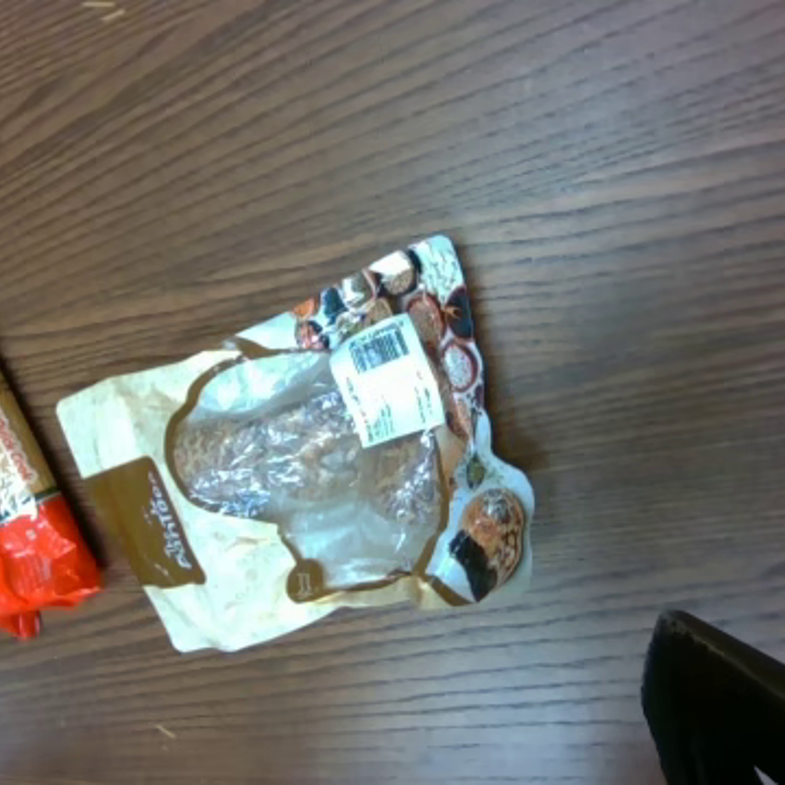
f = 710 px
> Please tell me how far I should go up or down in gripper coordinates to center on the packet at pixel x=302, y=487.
down 4.1 in
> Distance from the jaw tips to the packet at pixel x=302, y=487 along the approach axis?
8.0 in
